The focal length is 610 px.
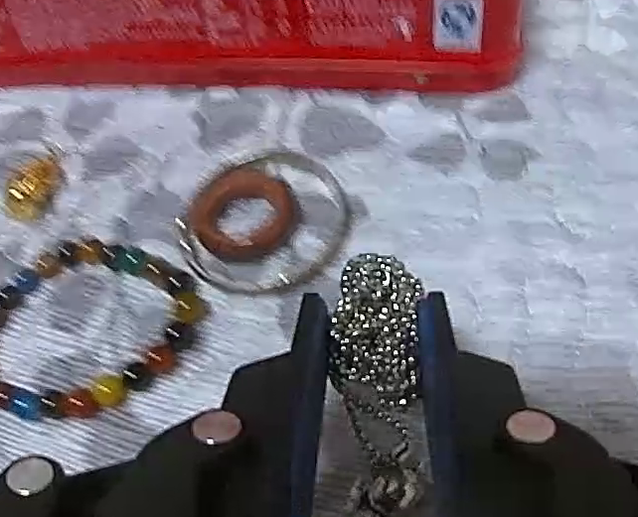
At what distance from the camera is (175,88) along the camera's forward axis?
0.22 metres

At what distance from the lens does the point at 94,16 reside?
0.636 ft

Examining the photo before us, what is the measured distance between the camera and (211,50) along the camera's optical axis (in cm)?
19.9

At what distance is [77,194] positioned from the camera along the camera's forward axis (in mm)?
191

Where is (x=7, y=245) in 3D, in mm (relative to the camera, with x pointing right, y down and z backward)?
(-101, -1, -181)

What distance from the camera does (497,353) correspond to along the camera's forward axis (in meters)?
0.14

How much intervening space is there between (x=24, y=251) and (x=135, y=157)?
49 millimetres

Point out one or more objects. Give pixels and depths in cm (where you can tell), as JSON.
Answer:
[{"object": "gold pendant", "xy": [28, 188], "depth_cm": 18.8}, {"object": "coloured bead bracelet", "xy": [86, 335]}, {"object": "clear bangle", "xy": [309, 198]}, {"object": "sparkly silver necklace", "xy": [378, 335]}, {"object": "brown ring", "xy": [240, 214]}]

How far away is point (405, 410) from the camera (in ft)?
0.38

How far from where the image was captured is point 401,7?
0.17 metres

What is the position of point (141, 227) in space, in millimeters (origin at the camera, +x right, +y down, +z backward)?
(-54, -8, -179)

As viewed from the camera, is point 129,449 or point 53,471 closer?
point 53,471

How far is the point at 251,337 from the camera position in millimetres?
154

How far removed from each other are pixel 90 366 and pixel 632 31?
0.23 m

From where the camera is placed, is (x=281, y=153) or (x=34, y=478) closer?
(x=34, y=478)

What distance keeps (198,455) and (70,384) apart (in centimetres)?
9.1

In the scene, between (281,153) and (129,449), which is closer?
(129,449)

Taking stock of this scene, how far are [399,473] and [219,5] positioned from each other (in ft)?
0.49
